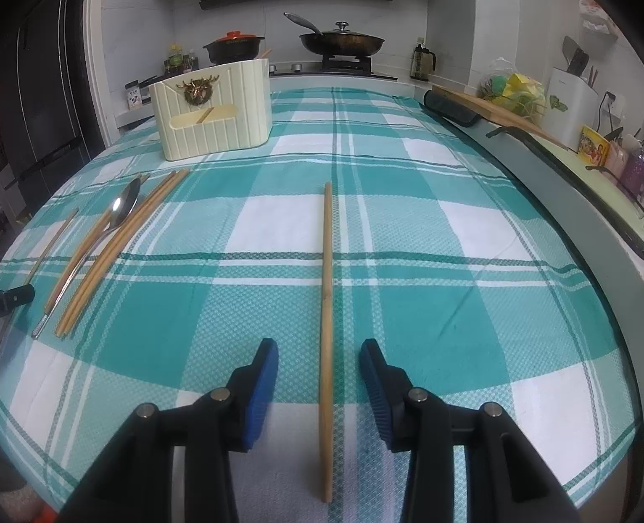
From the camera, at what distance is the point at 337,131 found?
36.1cm

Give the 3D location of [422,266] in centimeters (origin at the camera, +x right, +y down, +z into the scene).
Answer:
(6.8, 0.3, 16.6)

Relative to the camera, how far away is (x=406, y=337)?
129 millimetres

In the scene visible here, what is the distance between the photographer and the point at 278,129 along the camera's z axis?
37.8 centimetres

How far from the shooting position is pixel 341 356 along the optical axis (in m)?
0.122

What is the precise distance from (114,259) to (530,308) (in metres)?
0.326

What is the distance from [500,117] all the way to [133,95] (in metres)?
1.092

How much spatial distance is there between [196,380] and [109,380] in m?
0.061

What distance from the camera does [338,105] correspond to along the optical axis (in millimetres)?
515

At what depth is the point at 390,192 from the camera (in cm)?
23.2

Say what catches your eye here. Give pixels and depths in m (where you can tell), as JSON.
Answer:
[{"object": "pan", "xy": [344, 41]}, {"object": "holder", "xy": [212, 112], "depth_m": 0.272}, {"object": "spoon", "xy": [122, 207], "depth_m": 0.207}, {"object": "cutting board", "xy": [501, 115], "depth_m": 0.302}, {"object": "pot", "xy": [233, 45]}]

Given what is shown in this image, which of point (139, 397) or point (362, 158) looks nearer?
point (139, 397)

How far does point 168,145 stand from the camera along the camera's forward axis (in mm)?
292

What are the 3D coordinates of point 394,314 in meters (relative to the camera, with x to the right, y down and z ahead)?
(0.041, 0.029, 0.140)

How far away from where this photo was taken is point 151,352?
0.382 feet

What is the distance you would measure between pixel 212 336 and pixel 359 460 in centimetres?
9.7

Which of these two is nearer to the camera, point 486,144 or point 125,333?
point 125,333

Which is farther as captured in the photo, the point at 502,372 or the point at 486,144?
the point at 486,144
